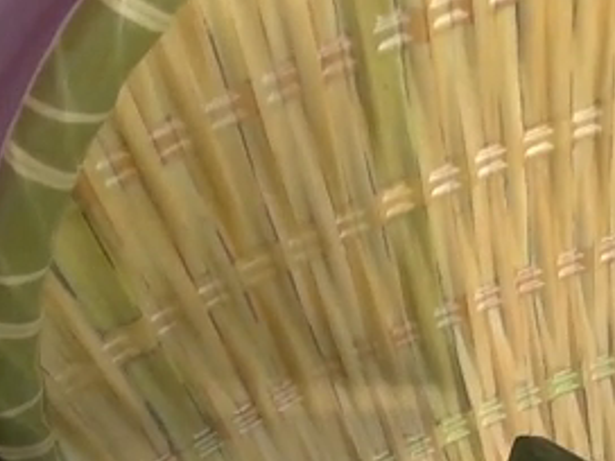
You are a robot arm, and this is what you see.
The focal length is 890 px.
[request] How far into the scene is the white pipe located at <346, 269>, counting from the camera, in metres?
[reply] I can't spot any white pipe.
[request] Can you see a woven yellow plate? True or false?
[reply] true
